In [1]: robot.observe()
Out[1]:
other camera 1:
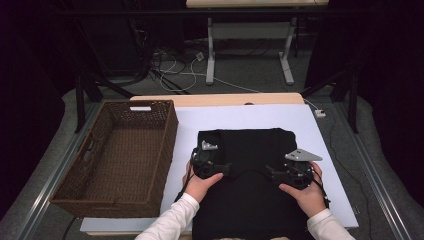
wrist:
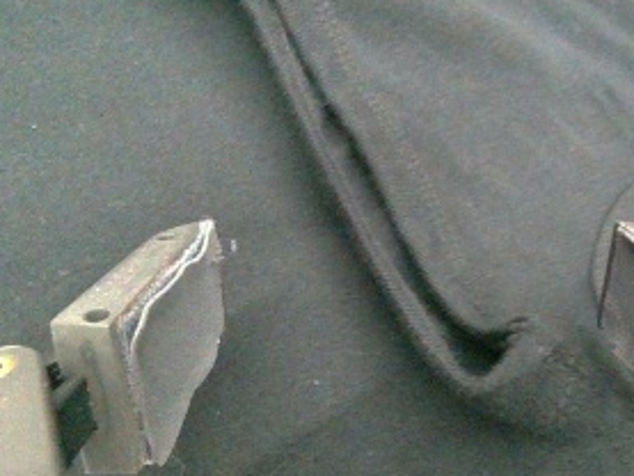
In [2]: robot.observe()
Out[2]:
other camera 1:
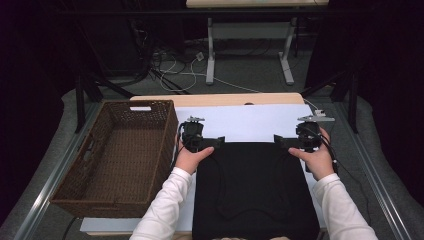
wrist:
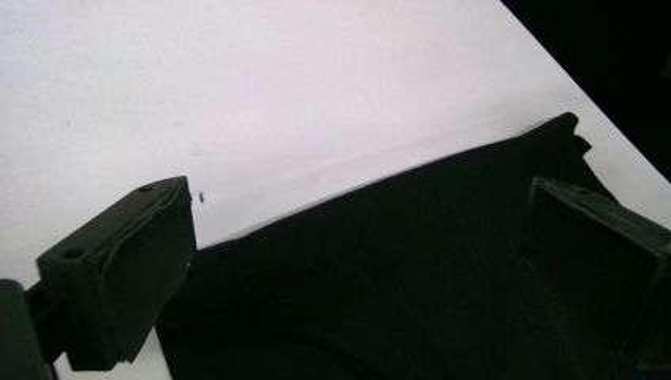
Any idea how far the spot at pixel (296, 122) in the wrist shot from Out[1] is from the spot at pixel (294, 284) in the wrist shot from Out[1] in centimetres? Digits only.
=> 4.3
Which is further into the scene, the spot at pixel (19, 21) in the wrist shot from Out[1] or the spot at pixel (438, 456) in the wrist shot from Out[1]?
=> spot at pixel (19, 21) in the wrist shot from Out[1]
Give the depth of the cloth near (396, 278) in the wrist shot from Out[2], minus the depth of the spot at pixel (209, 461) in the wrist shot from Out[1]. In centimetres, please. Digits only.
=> 9.1
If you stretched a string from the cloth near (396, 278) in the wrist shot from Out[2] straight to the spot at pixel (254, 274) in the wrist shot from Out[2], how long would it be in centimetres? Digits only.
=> 7.6
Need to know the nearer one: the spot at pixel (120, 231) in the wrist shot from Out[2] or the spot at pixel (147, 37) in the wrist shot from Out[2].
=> spot at pixel (120, 231) in the wrist shot from Out[2]
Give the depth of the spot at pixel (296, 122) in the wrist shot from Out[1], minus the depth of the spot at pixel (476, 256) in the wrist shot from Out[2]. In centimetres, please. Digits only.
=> -8.9
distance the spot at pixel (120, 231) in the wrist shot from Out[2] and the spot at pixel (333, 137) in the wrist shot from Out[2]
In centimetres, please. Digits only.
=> 17.6
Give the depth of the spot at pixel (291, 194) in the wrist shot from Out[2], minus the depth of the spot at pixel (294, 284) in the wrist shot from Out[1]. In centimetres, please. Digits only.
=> 9.5
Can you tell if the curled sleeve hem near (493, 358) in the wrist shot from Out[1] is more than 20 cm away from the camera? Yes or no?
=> no
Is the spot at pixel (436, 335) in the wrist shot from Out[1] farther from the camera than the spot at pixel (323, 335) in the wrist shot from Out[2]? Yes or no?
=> no
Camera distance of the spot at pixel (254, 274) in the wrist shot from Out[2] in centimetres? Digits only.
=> 16.9
